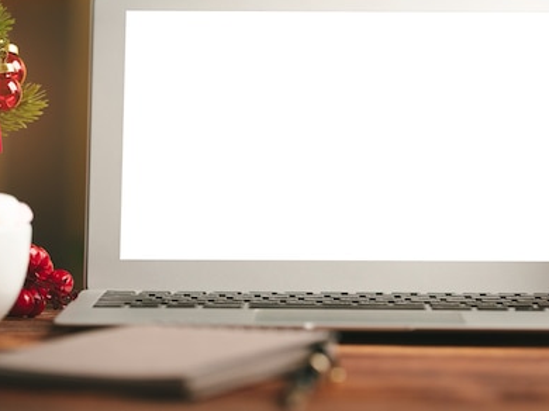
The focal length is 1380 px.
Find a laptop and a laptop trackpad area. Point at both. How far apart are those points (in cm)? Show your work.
Laptop: pixel (352, 159), depth ≈ 81.8 cm
Laptop trackpad area: pixel (356, 318), depth ≈ 72.8 cm
Gap in the image plane ≈ 8.1 cm
Depth gap = 81.8 - 72.8 = 9.0 cm
Total distance = √(gap in the image plane² + depth gap²) = √(8.1² + 9.0²) = 12.1 cm
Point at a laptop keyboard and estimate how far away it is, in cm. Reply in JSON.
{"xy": [359, 299], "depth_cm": 77.4}
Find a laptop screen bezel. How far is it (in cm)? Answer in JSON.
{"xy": [352, 273], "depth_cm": 80.3}
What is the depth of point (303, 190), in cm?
81.3
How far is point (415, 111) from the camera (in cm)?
82.1
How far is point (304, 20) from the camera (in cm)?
82.6
